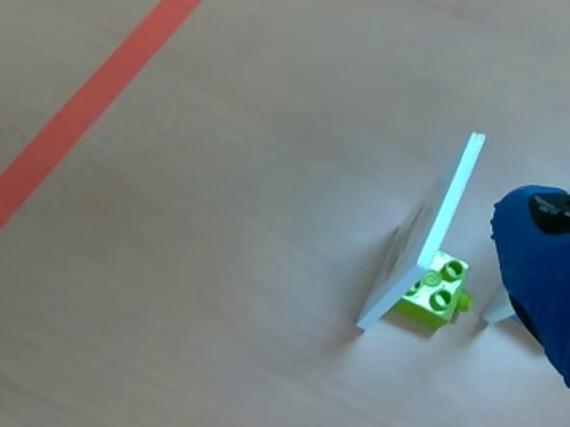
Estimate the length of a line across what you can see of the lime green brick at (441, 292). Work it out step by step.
Actual span ~ 3.8 cm
Endpoints: (418, 322), (466, 263)
Span in the image = sqrt((466 - 418)**2 + (322 - 263)**2) = 76 px
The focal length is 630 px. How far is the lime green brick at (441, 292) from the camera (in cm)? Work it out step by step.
Distance = focal length * actual span / span in the image = 630 * 3.8 / 76 = 31.5 cm
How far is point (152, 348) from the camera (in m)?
0.30
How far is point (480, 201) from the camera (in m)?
0.35
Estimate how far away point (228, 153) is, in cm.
34.2
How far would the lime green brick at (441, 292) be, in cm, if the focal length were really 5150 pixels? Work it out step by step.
Distance = focal length * actual span / span in the image = 5150 * 3.8 / 76 = 257.5 cm
